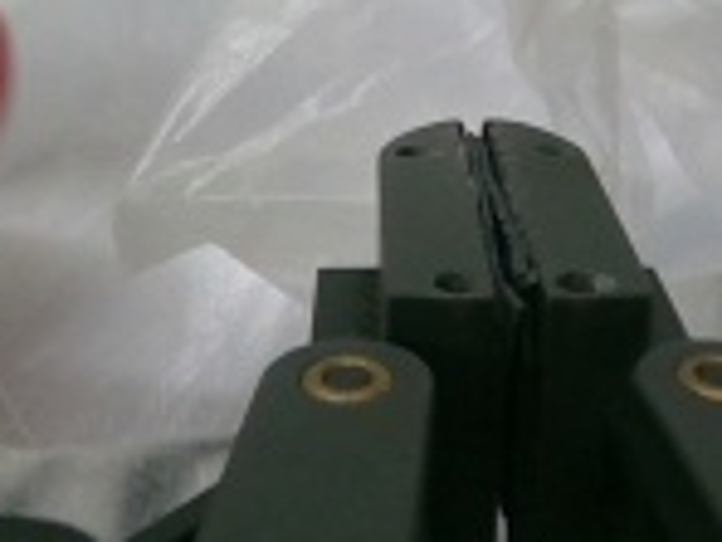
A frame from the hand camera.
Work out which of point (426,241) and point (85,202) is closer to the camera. point (426,241)
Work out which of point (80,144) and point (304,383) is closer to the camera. point (304,383)
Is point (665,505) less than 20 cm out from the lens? Yes
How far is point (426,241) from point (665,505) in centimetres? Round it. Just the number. 3
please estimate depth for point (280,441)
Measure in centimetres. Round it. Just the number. 7
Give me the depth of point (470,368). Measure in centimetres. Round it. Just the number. 8
